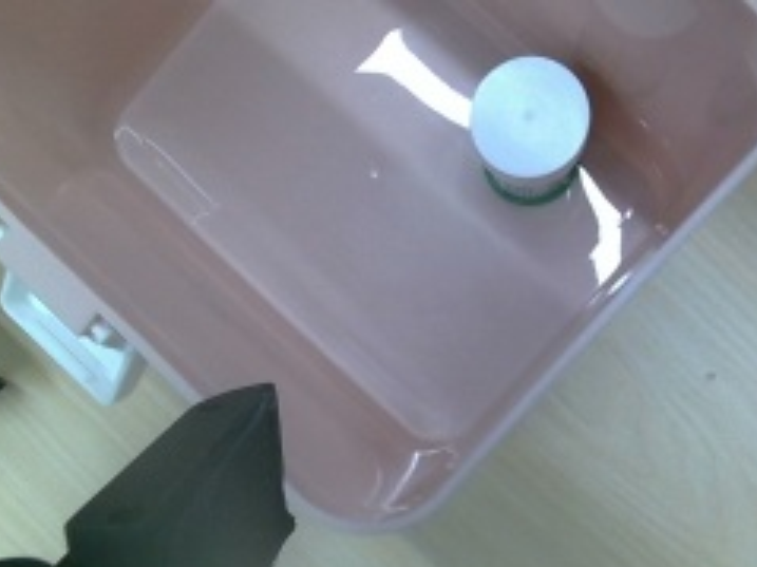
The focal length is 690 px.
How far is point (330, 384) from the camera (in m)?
0.291
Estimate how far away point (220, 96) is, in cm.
29.4
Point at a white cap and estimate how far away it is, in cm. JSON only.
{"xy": [527, 102], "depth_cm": 22.7}
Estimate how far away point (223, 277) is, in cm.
29.2
